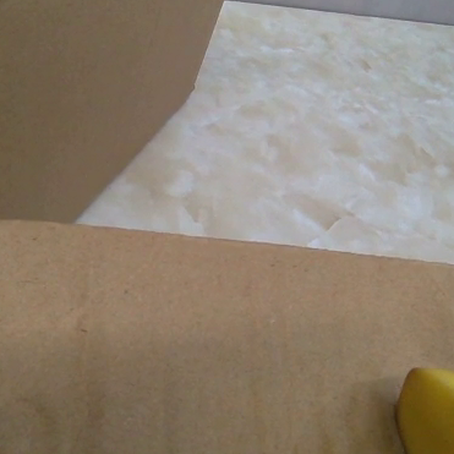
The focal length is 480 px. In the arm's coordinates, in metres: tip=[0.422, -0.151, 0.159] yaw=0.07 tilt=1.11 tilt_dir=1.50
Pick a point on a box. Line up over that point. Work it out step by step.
Box: at (129, 367)
Going straight down, the gripper lands at: (161, 391)
Error right in the image ≈ -0.009 m
Error up in the image ≈ 0.000 m
Image right, in the arm's axes = (cos(yaw), sin(yaw)) = (cos(0.07), sin(0.07)) = (0.998, 0.070)
Image up, in the arm's axes = (-sin(yaw), cos(yaw)) = (-0.070, 0.998)
Move = error right × image right + error up × image up = -0.009 × (0.998, 0.070) + 0.000 × (-0.070, 0.998) = (-0.009, -0.001) m
Goal = tip + move = (0.422, -0.151) + (-0.009, -0.001) = (0.413, -0.152) m
Distance to move = √((-0.009)² + (-0.001)²) = 0.009 m
Lined up to begin with (within 0.02 m)? 0.009 < 0.02, so yes
